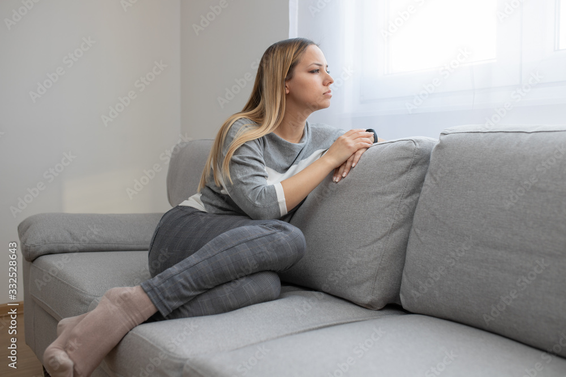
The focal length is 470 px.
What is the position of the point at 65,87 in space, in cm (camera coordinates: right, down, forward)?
(-123, -57, 267)

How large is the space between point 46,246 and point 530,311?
158 cm

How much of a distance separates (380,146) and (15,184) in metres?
2.10

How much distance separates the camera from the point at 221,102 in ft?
9.06

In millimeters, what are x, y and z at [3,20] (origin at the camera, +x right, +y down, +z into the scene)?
(-1459, -878, 2461)

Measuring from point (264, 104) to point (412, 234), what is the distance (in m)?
0.67

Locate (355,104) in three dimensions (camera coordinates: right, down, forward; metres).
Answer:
(0.29, -0.33, 1.88)

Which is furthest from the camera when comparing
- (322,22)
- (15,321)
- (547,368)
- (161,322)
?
(15,321)

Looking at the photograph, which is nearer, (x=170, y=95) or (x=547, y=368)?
(x=547, y=368)

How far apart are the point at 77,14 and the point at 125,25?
11.2 inches

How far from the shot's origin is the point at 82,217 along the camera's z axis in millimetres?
1906

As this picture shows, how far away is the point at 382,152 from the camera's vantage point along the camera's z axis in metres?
1.27

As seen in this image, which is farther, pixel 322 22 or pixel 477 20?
pixel 322 22

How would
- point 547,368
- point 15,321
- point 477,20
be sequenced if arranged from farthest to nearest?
point 15,321
point 477,20
point 547,368

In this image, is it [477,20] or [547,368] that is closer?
[547,368]

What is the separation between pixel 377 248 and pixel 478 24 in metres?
0.82

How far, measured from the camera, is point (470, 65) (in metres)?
1.50

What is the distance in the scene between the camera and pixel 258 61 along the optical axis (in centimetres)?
247

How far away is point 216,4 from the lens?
9.11ft

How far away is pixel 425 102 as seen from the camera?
1.62 metres

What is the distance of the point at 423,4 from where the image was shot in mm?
1627

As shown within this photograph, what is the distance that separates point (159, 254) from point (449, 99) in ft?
3.42

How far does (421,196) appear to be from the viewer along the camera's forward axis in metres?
1.13
